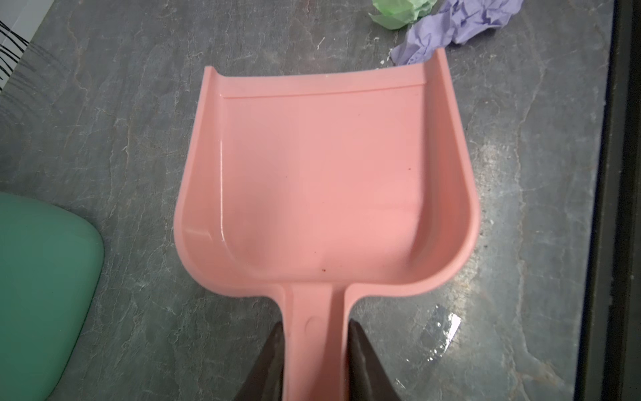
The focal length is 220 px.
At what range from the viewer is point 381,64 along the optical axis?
0.224 meters

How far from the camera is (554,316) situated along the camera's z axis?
155mm

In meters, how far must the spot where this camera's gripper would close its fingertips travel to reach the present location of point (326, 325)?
0.016

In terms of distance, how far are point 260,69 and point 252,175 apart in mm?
162

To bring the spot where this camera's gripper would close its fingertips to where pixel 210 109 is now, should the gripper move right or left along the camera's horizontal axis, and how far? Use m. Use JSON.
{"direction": "left", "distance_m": 0.068}

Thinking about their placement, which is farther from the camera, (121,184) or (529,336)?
(121,184)

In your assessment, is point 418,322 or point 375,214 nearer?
point 375,214

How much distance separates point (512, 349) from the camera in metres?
0.155

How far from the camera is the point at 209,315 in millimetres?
200

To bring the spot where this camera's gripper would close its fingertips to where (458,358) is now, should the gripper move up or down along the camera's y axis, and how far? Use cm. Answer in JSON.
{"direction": "down", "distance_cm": 5.3}

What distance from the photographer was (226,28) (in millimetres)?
272

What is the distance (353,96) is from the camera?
15.0 cm

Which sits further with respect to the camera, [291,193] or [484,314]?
[484,314]

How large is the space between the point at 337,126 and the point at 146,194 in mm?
221

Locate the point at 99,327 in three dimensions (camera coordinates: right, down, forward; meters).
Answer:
(-0.212, 0.112, 0.217)

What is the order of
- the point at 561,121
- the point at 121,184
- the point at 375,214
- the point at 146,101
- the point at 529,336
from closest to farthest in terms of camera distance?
the point at 375,214 → the point at 529,336 → the point at 561,121 → the point at 121,184 → the point at 146,101

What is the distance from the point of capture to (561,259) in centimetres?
16.1

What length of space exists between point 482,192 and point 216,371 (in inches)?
10.21

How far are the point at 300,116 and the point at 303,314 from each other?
0.379ft

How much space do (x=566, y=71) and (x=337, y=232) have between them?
23.8 centimetres

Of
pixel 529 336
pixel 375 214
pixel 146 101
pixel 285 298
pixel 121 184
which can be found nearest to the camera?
pixel 285 298

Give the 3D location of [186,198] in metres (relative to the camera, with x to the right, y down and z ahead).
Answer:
(-0.065, -0.002, 0.111)

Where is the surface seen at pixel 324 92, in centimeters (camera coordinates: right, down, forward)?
(0.4, -7.0, 15.2)

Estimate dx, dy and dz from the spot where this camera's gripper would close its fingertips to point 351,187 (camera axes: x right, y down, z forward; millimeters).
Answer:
(21, -60, 43)

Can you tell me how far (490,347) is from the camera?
0.518ft

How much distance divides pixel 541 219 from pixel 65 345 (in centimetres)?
41.8

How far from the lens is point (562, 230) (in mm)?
165
